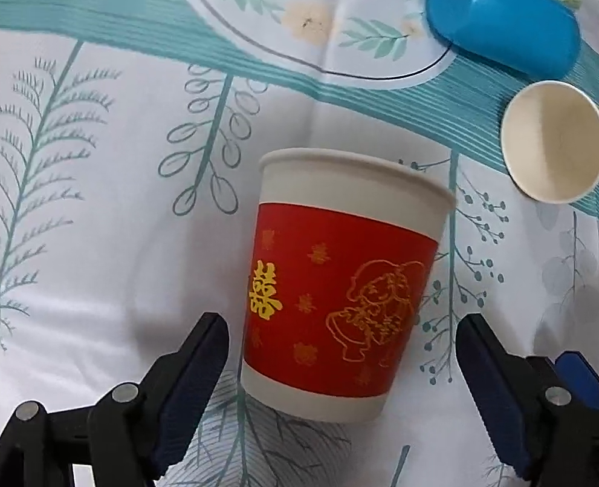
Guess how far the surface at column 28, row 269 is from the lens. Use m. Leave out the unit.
0.12
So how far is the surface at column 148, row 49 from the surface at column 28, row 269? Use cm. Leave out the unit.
11
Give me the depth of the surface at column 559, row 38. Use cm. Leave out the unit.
17
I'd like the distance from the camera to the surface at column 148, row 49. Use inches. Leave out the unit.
6
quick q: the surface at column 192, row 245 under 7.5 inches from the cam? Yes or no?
Yes.
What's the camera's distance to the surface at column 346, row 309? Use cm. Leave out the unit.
10
